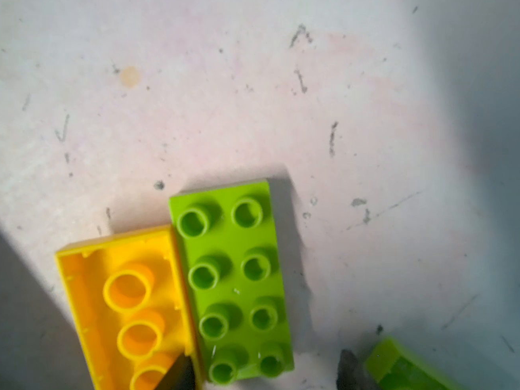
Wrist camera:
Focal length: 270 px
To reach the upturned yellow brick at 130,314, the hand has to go left.
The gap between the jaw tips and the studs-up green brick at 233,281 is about 1.3 inches.
